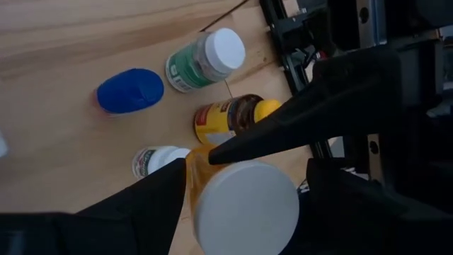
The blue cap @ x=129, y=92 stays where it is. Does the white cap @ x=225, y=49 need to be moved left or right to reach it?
left
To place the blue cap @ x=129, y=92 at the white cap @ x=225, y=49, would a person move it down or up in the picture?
up
